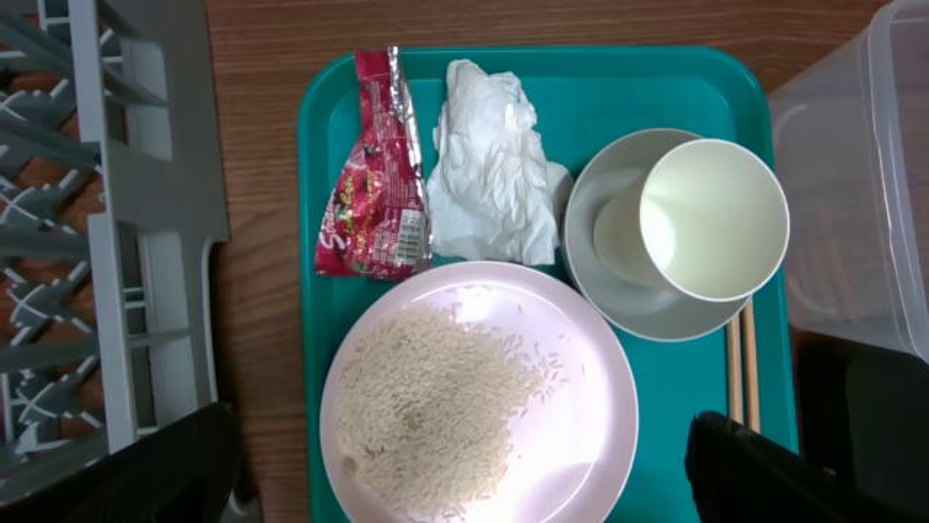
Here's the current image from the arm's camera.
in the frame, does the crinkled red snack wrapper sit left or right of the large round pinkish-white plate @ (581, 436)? left
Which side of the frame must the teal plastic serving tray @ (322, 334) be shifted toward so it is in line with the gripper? right
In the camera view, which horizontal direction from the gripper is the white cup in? right
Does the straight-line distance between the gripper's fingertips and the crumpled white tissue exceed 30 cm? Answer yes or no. no
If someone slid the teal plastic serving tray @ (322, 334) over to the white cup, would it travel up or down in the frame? up
